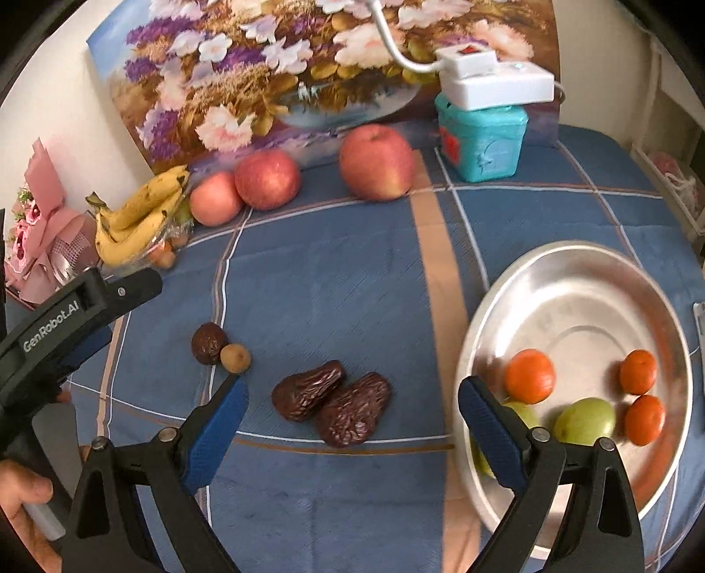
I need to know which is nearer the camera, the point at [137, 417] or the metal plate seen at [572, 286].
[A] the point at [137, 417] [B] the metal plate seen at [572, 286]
B
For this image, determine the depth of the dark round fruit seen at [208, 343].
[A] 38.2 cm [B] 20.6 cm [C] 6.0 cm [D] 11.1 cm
B
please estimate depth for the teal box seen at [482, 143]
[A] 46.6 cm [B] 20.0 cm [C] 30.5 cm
B
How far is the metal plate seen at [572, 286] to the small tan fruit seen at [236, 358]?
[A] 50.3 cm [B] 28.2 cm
B
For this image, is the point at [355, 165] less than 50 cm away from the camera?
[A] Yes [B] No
A
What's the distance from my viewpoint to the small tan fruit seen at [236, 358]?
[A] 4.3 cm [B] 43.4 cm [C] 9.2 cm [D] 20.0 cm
D
